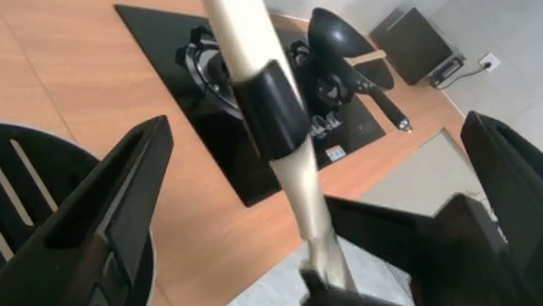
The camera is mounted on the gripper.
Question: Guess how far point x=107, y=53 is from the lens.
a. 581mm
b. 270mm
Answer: a.

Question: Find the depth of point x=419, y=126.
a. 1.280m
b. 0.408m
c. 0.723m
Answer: a.

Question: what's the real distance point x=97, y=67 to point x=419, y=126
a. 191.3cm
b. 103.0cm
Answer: b.

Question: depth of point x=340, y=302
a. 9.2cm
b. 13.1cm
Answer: b.

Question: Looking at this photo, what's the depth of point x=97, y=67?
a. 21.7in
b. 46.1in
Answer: a.

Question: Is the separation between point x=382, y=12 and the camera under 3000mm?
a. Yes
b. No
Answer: a.

